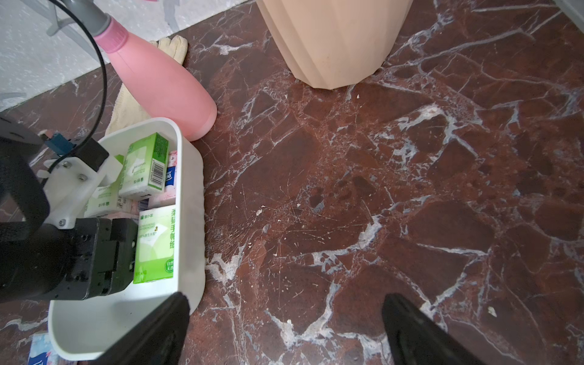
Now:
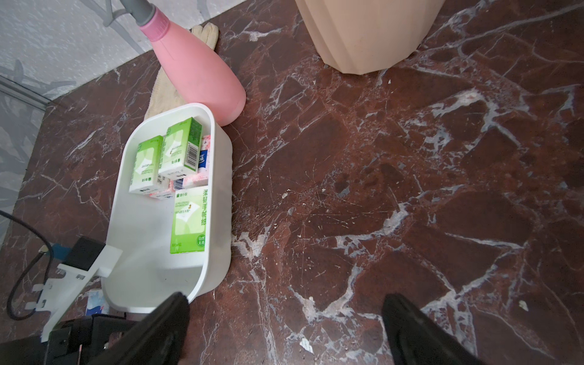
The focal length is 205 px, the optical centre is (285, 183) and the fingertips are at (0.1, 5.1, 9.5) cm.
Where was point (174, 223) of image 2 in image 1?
[138, 248]
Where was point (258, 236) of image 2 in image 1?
[232, 257]
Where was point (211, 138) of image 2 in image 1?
[178, 154]
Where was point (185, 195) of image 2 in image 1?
[151, 216]
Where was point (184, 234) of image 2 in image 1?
[150, 260]
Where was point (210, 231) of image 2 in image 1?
[179, 255]
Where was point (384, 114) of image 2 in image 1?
[354, 127]
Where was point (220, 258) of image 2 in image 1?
[193, 284]
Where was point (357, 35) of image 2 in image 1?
[324, 52]
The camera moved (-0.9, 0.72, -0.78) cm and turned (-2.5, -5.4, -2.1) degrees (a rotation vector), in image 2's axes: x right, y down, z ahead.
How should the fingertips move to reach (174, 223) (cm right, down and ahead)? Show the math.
Match in image 1: (138, 248)
Lens distortion: small
With the camera's turn undone = (138, 248) rotated by (2.5, 5.4, 2.1) degrees = (165, 230)
Disparity in x = 165 - 174 = -9 px, too small to triangulate
Depth: about 24.7 cm
Right of the camera: about -13.4 cm
Down from the camera: about 4.4 cm
From the fingertips = (right, down, depth) - fingertips = (-13.4, 4.4, 24.7) - (0.1, 5.1, 9.5) = (-13.5, -0.7, 15.2) cm
Between the fingers? no
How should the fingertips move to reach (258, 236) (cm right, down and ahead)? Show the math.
Match in image 1: (232, 257)
Lens distortion: small
With the camera's turn undone = (232, 257) rotated by (2.5, 5.4, 2.1) degrees = (250, 244)
Disparity in x = 250 - 258 = -8 px, too small to triangulate
Depth: about 27.4 cm
Right of the camera: about -3.6 cm
Down from the camera: about 6.5 cm
From the fingertips = (right, down, depth) - fingertips = (-3.6, 6.5, 27.4) - (0.1, 5.1, 9.5) = (-3.7, 1.4, 17.9) cm
Between the fingers? no
